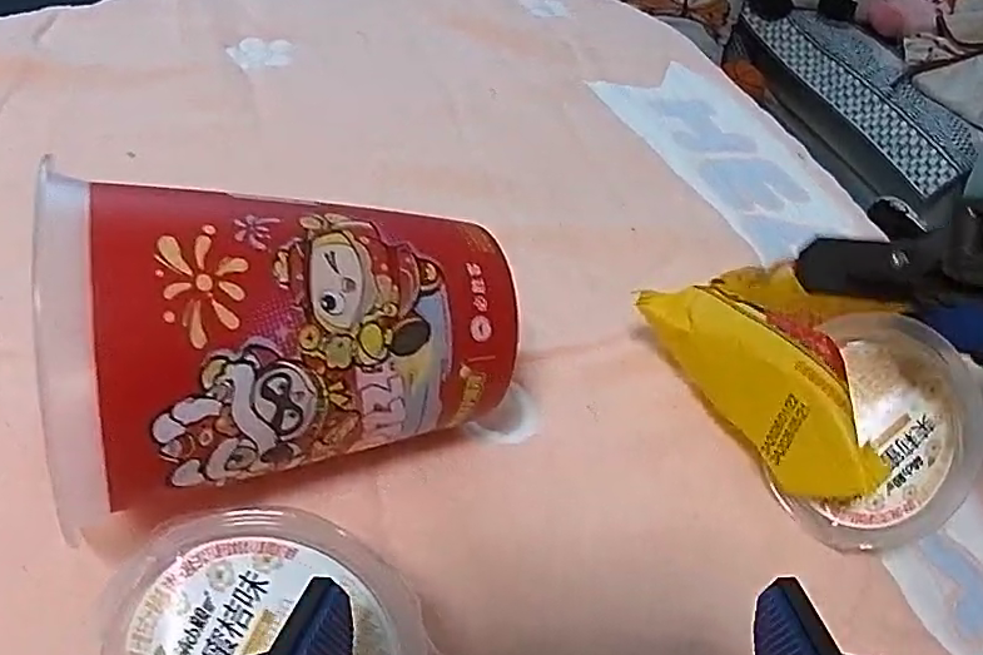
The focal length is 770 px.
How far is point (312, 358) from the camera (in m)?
0.16
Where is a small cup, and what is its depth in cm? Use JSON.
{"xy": [212, 338], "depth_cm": 14.3}
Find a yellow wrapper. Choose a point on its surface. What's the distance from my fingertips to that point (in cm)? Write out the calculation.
Where the fingertips would meet: at (545, 597), depth: about 13.1 cm
Yellow wrapper: at (761, 366), depth: about 21.8 cm
Forward = object depth - fingertip depth = 21.8 - 13.1 = 8.7 cm
Right of the fingertips: about 6.3 cm
Down from the fingertips: about -4.4 cm
Distance = sqrt(forward^2 + right^2 + down^2) = sqrt(8.7^2 + 6.3^2 + (-4.4)^2) = 11.6 cm
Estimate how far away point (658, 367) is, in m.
0.26
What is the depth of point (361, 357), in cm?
16.6
